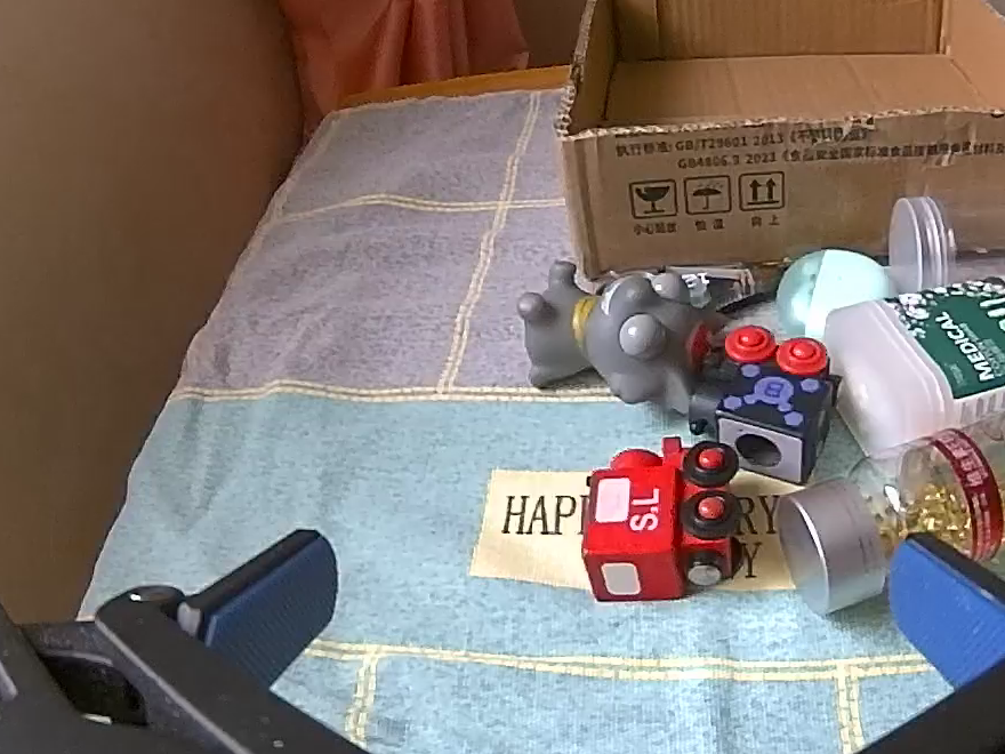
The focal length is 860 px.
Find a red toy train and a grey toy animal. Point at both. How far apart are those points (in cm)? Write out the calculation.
Red toy train: at (659, 521), depth ≈ 26.1 cm
Grey toy animal: at (640, 330), depth ≈ 31.1 cm
Difference in the image plane ≈ 6.0 cm
Depth difference = 31.1 − 26.1 = 5.0 cm
Total distance = √(difference in the image plane² + depth difference²) = √(6.0² + 5.0²) = 7.8 cm
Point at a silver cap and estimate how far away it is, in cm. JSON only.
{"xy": [830, 542], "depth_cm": 23.4}
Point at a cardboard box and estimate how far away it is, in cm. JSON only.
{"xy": [780, 150], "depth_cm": 35.7}
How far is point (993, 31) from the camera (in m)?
0.46
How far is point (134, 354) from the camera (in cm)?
63.3
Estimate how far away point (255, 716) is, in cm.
6.8
